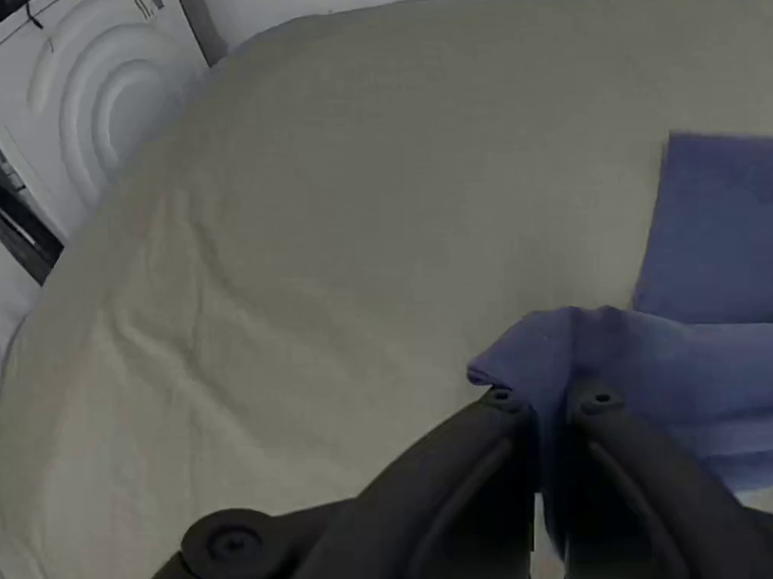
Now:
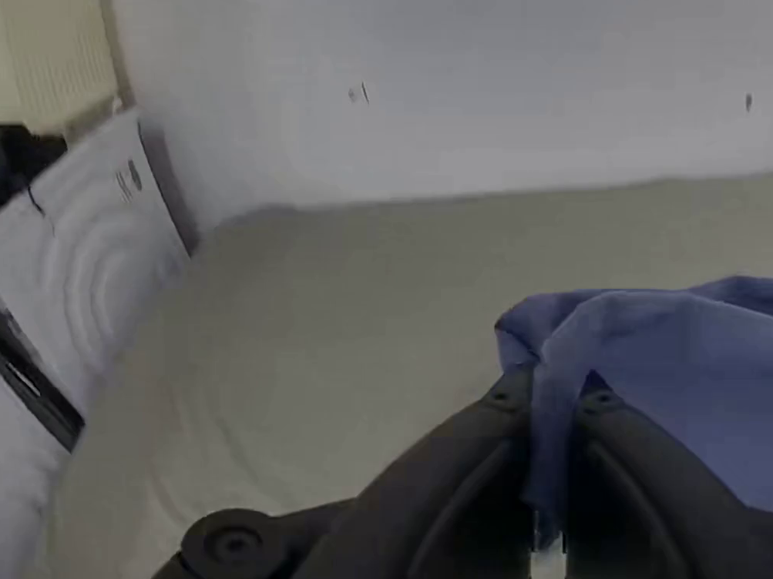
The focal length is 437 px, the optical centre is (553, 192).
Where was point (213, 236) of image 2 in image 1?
[240, 49]
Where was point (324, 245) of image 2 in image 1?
[364, 32]
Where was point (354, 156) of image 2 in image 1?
out of view
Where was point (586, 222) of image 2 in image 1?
[688, 0]
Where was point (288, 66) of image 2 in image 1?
out of view
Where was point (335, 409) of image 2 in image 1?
[344, 180]
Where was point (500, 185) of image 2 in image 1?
out of view
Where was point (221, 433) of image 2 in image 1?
[193, 229]
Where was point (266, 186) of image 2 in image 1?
out of view
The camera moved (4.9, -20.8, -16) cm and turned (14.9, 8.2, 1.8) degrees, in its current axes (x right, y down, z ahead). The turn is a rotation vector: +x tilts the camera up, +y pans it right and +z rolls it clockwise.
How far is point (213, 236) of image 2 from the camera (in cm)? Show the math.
Same point in image 1: (240, 49)
Lens distortion: too large to triangulate
Estimated depth ≈ 88.8 cm
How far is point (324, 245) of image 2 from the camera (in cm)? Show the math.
Same point in image 1: (364, 32)
Lens distortion: too large to triangulate
Estimated depth ≈ 86.3 cm
